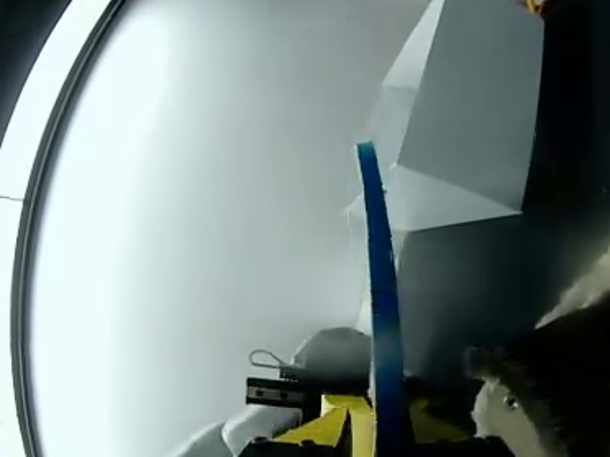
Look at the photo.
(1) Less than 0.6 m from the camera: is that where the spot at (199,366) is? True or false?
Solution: false
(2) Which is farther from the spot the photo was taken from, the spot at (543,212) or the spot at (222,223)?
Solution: spot at (222,223)
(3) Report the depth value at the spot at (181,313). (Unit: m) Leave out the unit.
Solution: 1.46
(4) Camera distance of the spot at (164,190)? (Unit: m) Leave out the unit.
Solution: 1.50
